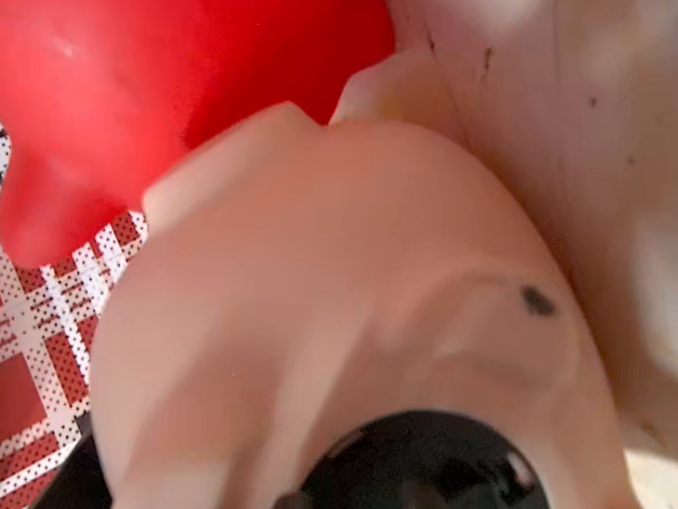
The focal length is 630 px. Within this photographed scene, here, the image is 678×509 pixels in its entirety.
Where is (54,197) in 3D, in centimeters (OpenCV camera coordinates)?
(-6.7, -1.3, 14.8)

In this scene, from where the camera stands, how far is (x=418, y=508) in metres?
0.093

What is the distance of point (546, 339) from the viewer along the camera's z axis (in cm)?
9.2

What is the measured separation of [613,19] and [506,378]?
0.051 m

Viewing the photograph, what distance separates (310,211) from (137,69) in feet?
0.165

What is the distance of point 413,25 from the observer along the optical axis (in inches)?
5.98

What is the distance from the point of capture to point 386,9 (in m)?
0.159

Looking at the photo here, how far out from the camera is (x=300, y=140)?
11.5 cm

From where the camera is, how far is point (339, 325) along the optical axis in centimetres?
9.2

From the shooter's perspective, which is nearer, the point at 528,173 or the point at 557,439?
the point at 557,439

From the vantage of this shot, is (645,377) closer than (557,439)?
No

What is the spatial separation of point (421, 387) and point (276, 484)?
0.97 inches

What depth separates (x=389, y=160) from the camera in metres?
0.107

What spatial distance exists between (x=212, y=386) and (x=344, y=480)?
24 millimetres

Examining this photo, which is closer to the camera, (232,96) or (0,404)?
(232,96)

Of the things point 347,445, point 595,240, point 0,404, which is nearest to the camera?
point 347,445

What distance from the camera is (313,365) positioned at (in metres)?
0.093

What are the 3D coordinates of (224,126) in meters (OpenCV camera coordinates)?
(-0.025, -0.027, 0.135)

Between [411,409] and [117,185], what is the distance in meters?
0.084

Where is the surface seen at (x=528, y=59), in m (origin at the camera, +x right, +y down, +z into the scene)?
(0.035, -0.034, 0.112)

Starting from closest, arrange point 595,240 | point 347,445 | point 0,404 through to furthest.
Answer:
point 347,445, point 595,240, point 0,404

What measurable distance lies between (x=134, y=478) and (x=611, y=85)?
8.9 cm

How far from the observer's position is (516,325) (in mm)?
92
